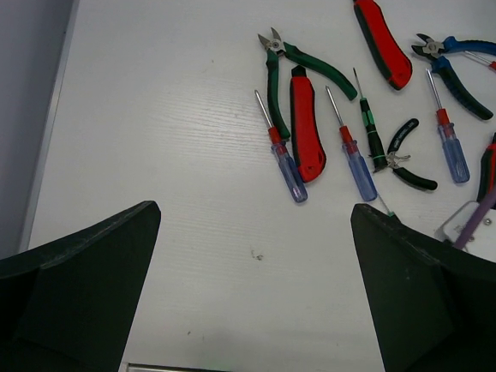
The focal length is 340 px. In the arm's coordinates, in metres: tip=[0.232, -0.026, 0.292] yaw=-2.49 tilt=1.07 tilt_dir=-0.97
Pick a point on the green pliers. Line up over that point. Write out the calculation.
Green pliers: pixel (277, 48)
Going straight down, the gripper lands at: (245, 224)
Offset right in the image ≈ 0.039 m
Offset up in the image ≈ 0.232 m
Image right, in the arm's axes = (cos(yaw), sin(yaw)) = (cos(-2.49), sin(-2.49)) = (-0.795, -0.606)
Image up, in the arm's axes = (-sin(yaw), cos(yaw)) = (0.606, -0.795)
Move = offset right * image right + offset up * image up = 0.039 * (-0.795, -0.606) + 0.232 * (0.606, -0.795) = (0.110, -0.208) m
Target = tip + move = (0.232, -0.026) + (0.110, -0.208) = (0.342, -0.234) m
Distance to move = sqrt(0.110^2 + (-0.208)^2) = 0.235 m
Lined up before the move (within 0.02 m)? 0.235 >= 0.02, so no
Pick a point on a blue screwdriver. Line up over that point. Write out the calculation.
Blue screwdriver: pixel (456, 161)
Going straight down, the gripper lands at: (245, 224)
Offset right in the image ≈ 0.278 m
Offset up in the image ≈ 0.082 m
Image right, in the arm's axes = (cos(yaw), sin(yaw)) = (cos(-2.49), sin(-2.49)) = (-0.795, -0.606)
Image up, in the arm's axes = (-sin(yaw), cos(yaw)) = (0.606, -0.795)
Move = offset right * image right + offset up * image up = 0.278 * (-0.795, -0.606) + 0.082 * (0.606, -0.795) = (-0.171, -0.234) m
Target = tip + move = (0.232, -0.026) + (-0.171, -0.234) = (0.061, -0.260) m
Distance to move = sqrt((-0.171)^2 + (-0.234)^2) = 0.290 m
Lined up before the move (within 0.02 m)? 0.290 >= 0.02, so no
